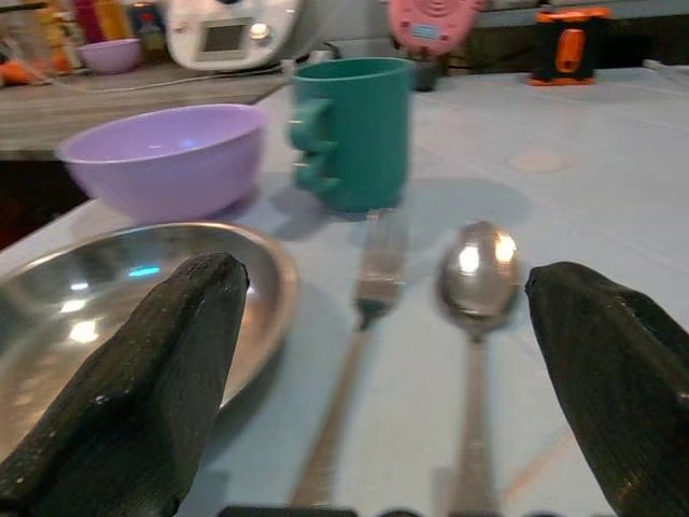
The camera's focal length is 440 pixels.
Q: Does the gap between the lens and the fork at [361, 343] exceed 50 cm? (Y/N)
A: N
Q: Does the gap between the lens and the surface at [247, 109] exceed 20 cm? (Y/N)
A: Y
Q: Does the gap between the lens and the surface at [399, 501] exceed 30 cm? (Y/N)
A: N
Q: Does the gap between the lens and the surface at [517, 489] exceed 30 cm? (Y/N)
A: N
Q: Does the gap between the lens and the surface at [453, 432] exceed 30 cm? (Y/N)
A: N
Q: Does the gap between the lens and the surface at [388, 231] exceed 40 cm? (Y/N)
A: N
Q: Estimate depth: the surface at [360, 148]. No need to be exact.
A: That's 27 cm.
